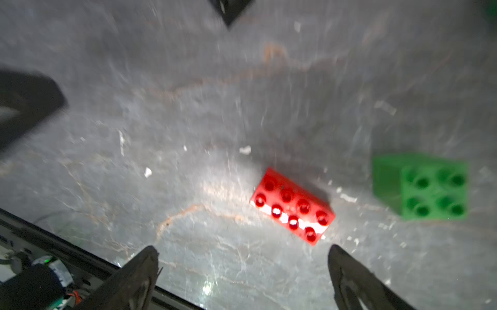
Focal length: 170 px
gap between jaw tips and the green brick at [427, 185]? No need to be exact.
12 centimetres.
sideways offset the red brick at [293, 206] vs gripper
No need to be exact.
Right 4 centimetres.
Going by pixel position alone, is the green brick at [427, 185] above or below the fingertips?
Above.
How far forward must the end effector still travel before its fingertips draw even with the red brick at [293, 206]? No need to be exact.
5 centimetres.
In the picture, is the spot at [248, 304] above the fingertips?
No.
